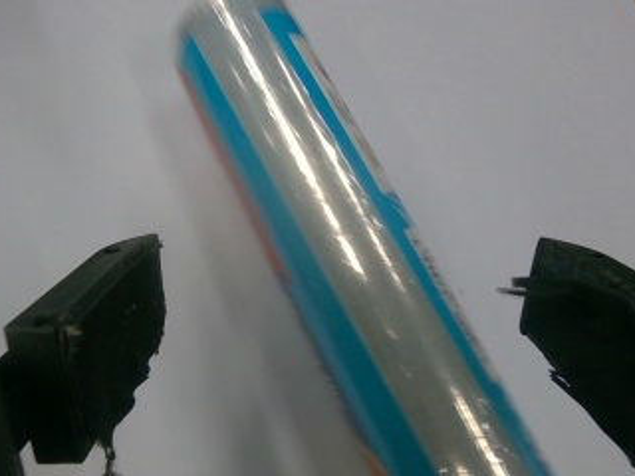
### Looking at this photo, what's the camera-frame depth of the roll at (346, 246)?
The roll at (346, 246) sits about 15.2 cm away.

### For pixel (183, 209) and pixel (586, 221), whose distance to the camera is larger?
Pixel (586, 221) is more distant.

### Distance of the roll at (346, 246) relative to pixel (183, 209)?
About 8.6 cm apart.

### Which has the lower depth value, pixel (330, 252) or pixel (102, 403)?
That's pixel (102, 403).

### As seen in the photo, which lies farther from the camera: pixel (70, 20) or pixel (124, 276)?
Pixel (70, 20) is deeper.

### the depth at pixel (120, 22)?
The camera is 21.8 cm from pixel (120, 22).

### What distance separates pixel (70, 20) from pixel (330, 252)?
I'd say 18.2 cm.

